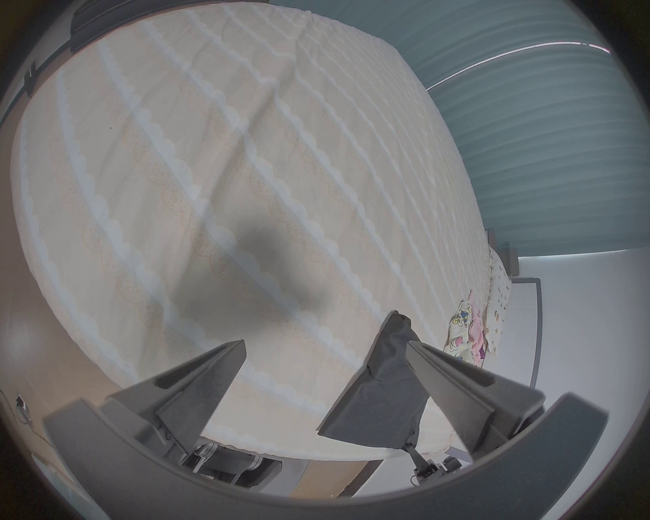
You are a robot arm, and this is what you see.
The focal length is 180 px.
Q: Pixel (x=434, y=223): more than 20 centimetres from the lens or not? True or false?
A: True.
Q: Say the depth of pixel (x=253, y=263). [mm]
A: 153
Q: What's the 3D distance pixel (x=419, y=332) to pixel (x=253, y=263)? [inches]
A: 13.7
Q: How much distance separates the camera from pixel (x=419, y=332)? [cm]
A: 32.3
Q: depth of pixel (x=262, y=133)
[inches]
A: 6.2
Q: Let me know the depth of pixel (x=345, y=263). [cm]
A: 21.3
